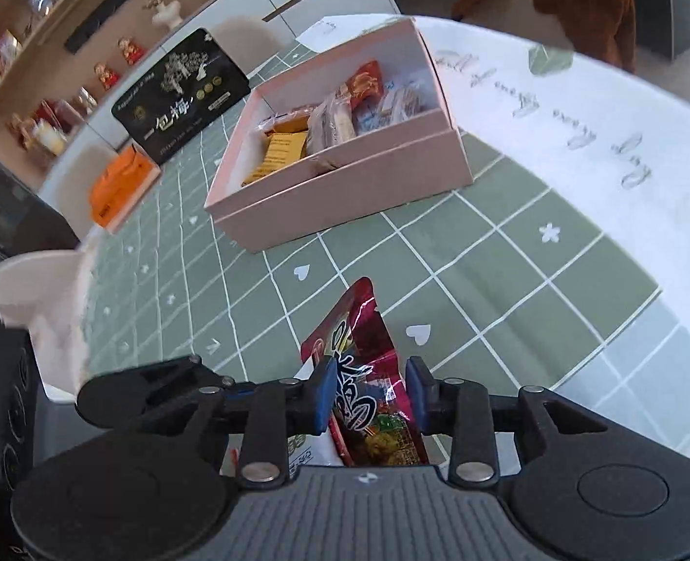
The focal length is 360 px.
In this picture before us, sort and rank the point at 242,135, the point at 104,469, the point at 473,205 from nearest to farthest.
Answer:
the point at 104,469
the point at 473,205
the point at 242,135

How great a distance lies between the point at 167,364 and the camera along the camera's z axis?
19.9 centimetres

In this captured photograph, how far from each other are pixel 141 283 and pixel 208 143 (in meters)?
0.251

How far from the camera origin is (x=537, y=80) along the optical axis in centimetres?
25.0

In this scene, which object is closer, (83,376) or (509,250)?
(509,250)

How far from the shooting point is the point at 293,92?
0.374m

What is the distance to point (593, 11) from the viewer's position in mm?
464

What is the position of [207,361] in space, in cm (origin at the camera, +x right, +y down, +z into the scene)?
(-11.6, 6.8, 28.6)

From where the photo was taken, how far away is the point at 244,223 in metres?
0.284

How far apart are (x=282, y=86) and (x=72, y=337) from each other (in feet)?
1.672

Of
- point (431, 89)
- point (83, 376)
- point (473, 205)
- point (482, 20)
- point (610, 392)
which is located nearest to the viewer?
point (610, 392)

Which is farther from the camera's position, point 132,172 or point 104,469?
point 132,172

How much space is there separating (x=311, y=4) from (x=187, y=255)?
1.243 m

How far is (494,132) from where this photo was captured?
254 mm

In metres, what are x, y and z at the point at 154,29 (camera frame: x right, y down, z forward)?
(-0.830, -1.054, 1.107)

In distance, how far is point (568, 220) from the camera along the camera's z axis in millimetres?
190

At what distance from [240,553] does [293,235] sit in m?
0.271

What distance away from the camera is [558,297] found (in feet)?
0.571

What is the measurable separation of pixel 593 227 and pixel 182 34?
4.670 feet

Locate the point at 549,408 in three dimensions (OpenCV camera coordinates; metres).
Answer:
(0.050, 0.032, 0.075)

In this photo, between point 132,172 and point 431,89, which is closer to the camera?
point 431,89

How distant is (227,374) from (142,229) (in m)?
0.362

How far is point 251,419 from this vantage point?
74 millimetres
